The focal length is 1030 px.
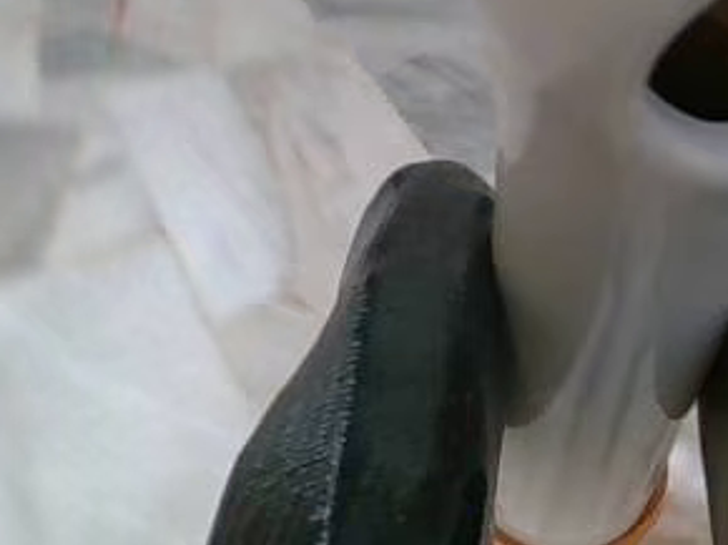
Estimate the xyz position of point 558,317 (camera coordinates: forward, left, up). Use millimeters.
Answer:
(78, -15, -3)

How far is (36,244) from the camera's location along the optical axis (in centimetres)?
100.1

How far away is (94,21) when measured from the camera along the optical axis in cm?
122.6

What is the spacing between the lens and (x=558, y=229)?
71 mm

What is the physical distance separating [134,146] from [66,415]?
0.317 meters

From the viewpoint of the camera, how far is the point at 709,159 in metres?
0.061

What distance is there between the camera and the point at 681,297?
71 mm

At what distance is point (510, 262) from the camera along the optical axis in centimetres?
8.0

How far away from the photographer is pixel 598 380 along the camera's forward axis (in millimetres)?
81

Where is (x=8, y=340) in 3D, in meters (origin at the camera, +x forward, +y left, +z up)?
(0.936, 0.298, -0.055)

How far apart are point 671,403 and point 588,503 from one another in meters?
0.018

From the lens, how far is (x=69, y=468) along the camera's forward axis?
2.853 feet

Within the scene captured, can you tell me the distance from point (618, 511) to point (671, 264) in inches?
2.03

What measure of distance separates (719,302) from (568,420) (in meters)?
0.020

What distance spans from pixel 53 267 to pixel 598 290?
96.2 centimetres

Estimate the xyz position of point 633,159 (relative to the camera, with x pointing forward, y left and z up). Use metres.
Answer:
(0.062, -0.017, 0.007)

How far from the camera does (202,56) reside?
47.44 inches
